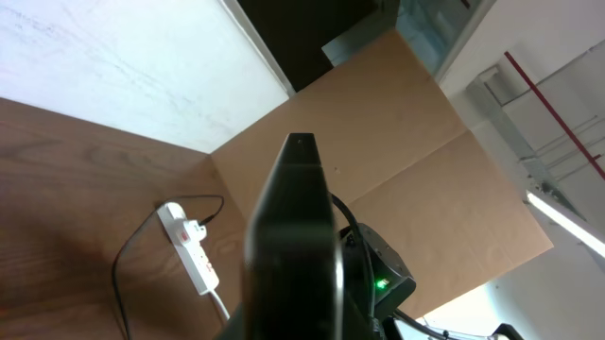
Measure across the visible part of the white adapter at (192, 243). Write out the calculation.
Real size ≈ 20.7 cm
Edge pixels: (171, 202), (216, 287)
Size in pixels = √((216 - 171)² + (287 - 202)²) = 96 px
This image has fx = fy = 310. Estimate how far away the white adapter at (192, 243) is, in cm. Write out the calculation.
Distance from the camera = focal length · real size / size in pixels = 310 · 20.7 / 96 = 66.8 cm
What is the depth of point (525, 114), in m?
3.13
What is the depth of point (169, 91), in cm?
67.9
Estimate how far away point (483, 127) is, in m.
3.50
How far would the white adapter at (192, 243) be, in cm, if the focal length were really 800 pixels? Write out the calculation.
Distance from the camera = focal length · real size / size in pixels = 800 · 20.7 / 96 = 172.5 cm
